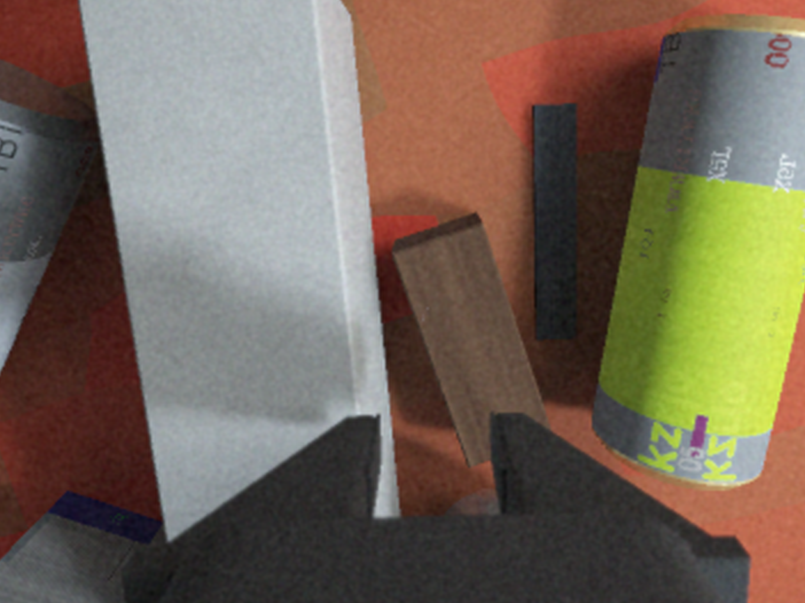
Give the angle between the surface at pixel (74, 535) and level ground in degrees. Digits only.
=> 90
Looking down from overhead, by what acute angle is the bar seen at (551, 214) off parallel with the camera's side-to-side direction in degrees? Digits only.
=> 87
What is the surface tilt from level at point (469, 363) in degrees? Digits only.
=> 0
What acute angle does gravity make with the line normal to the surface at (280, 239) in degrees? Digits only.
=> 0
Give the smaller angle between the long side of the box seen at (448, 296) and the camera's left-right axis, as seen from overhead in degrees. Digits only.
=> 71
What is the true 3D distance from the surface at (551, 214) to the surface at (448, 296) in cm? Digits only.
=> 5
